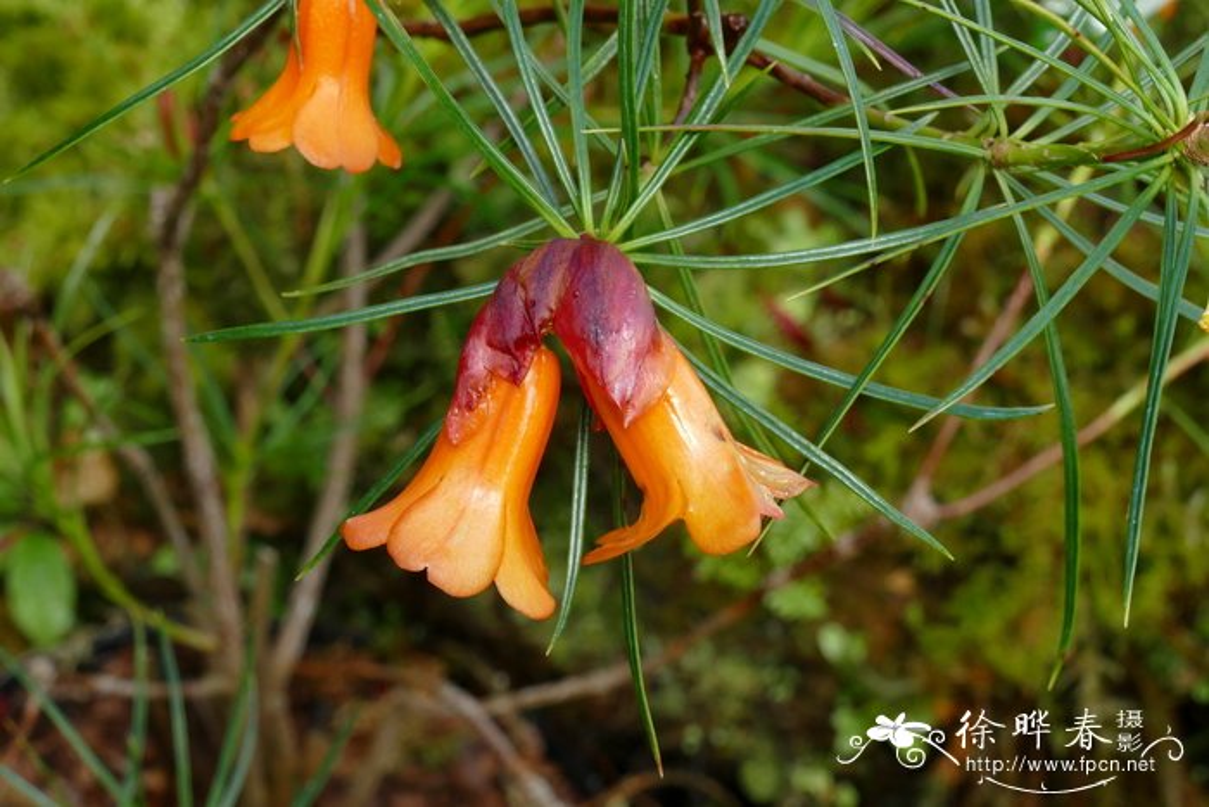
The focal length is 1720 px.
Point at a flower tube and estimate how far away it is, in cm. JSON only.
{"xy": [475, 500], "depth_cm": 15.9}
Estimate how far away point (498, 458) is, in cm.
15.9
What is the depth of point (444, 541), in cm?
15.7
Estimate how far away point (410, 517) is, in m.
0.16
